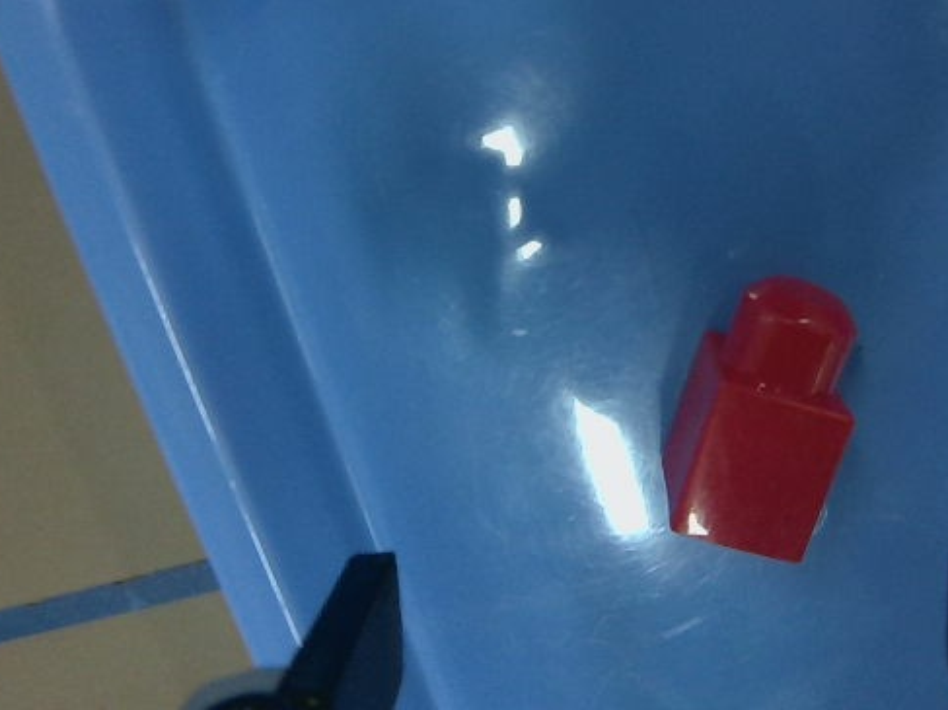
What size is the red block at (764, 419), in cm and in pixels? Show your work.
Actual span ≈ 6.0 cm
Endpoints: (723, 545), (809, 285)
Apparent span = √((809 - 723)² + (545 - 285)²) = 274 px
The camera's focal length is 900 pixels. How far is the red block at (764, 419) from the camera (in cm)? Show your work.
Depth = focal length × actual span / apparent span = 900 × 6.0 / 274 = 19.7 cm
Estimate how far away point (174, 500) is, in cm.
22.9
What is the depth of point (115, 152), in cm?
18.1
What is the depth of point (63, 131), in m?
0.177
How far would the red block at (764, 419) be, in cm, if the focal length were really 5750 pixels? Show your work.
Depth = focal length × actual span / apparent span = 5750 × 6.0 / 274 = 125.9 cm
